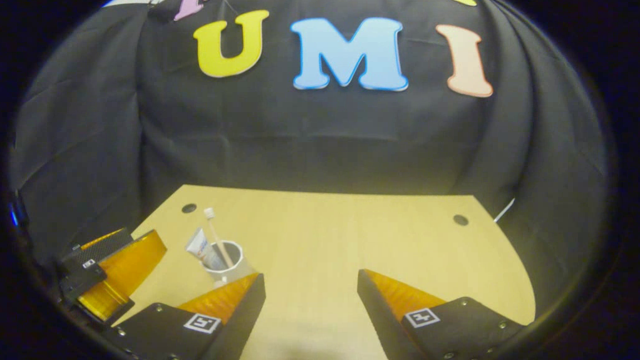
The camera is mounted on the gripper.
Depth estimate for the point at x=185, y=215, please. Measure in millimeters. Roughly 536 mm.
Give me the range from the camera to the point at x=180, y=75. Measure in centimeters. That's 55.6 cm.
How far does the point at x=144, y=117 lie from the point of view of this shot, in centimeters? The camera is 65.4 cm from the point at x=144, y=117.
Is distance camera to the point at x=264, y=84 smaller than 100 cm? yep
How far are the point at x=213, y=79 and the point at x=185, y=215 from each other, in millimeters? Straight line: 549 mm.
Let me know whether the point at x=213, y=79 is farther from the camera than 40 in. nope
